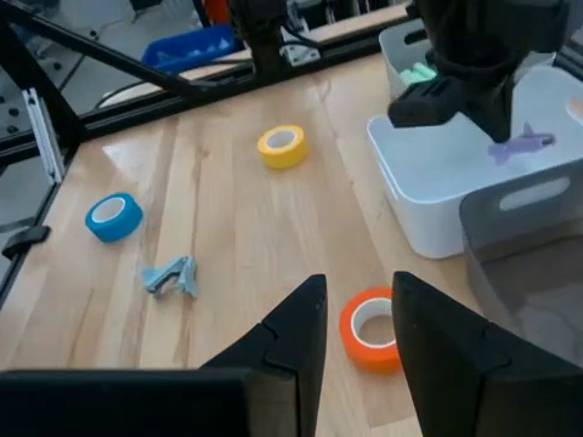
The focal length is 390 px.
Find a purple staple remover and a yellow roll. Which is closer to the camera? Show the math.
Purple staple remover: at (530, 143), depth ~ 41.1 cm
Yellow roll: at (282, 141), depth ~ 51.0 cm
Comparison: 41.1 < 51.0
Closer: purple staple remover
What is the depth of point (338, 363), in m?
0.31
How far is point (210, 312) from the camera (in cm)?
36.9
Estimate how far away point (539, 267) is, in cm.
32.4
